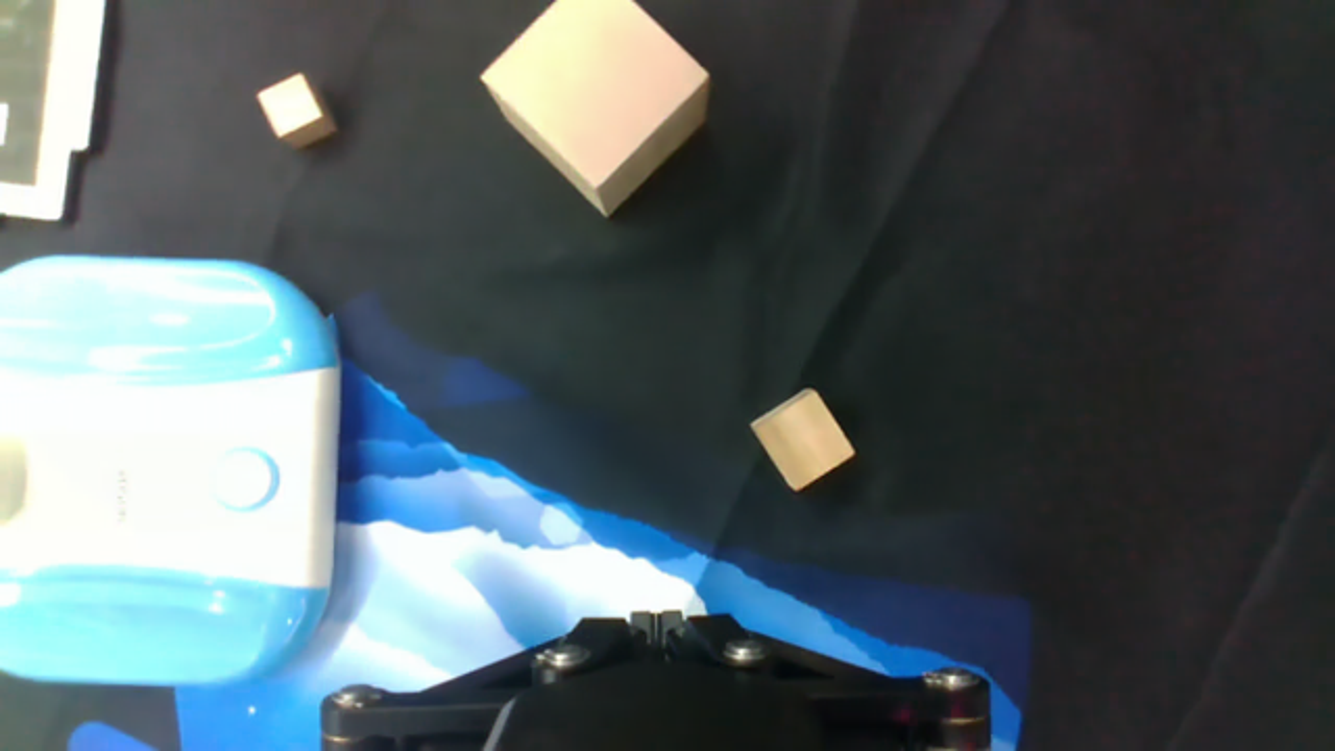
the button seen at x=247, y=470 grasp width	0.9 in
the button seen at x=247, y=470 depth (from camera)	14.8 in
